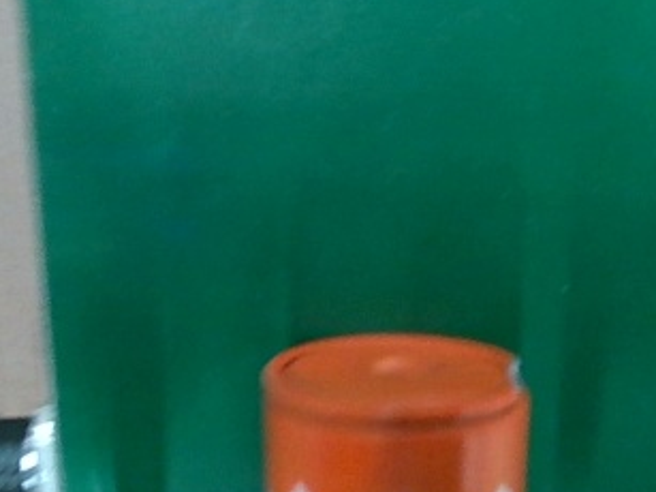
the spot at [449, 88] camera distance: 6.0 inches
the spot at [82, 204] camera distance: 6.1 inches
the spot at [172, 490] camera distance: 6.4 inches
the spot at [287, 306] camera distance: 6.2 inches
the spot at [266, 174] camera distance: 6.1 inches
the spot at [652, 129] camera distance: 6.0 inches
